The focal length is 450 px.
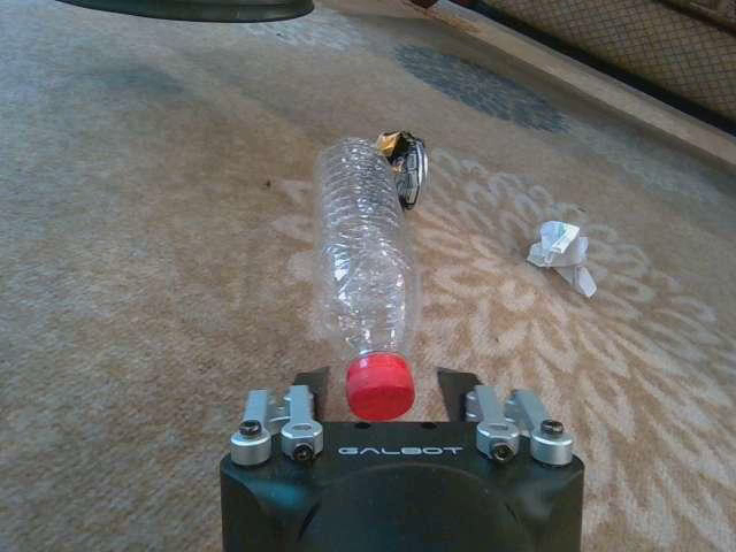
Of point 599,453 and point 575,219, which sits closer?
point 599,453

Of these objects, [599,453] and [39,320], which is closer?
[39,320]

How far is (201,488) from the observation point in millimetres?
185

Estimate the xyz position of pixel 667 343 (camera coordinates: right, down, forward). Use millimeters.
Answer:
(268, 56, 391)

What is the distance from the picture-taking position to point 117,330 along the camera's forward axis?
8.94 inches

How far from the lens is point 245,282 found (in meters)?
0.28

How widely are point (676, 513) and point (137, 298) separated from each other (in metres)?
0.33

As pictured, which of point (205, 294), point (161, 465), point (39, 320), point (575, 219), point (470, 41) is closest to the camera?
point (161, 465)

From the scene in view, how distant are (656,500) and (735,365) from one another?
8.82 inches

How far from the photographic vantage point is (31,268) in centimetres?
23.8

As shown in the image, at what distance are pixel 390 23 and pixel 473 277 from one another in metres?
0.95

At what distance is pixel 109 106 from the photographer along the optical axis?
387 mm

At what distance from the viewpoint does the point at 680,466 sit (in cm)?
28.3

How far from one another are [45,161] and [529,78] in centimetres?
113.1

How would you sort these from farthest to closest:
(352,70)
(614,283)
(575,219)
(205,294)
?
(352,70), (575,219), (614,283), (205,294)

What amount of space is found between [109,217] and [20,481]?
16.8 cm

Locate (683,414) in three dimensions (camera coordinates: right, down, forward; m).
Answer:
(0.234, 0.098, 0.324)

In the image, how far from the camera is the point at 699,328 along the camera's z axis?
1.414 ft

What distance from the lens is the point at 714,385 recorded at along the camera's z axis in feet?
1.20

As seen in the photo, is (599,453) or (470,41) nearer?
(599,453)

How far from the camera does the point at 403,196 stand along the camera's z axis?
1.302ft

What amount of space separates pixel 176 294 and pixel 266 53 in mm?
491

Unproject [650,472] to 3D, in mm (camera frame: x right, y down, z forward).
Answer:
(176, 118, 272)
